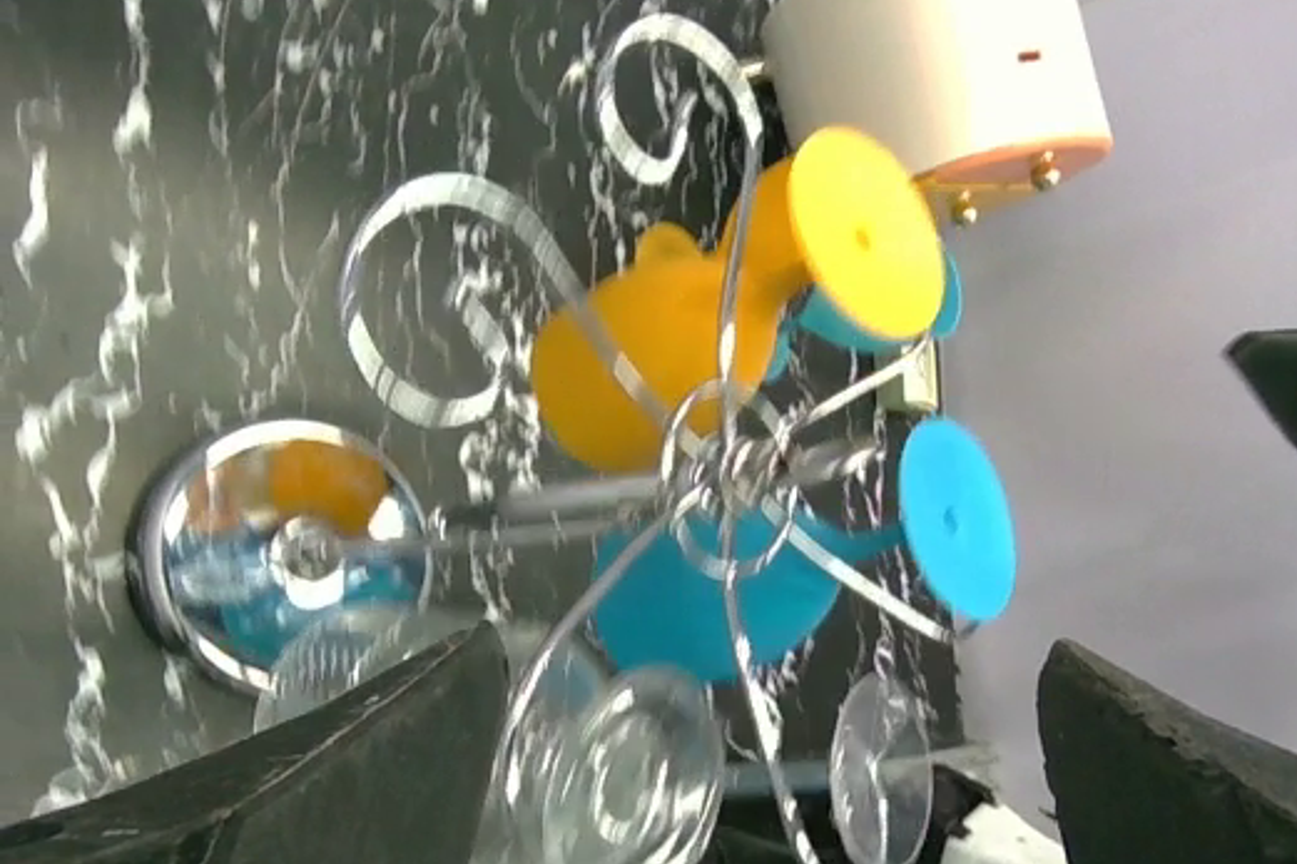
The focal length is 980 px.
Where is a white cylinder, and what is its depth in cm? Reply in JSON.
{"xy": [937, 41], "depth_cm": 65.9}
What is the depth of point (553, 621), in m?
0.614
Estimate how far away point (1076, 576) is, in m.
0.933
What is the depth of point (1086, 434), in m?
0.939
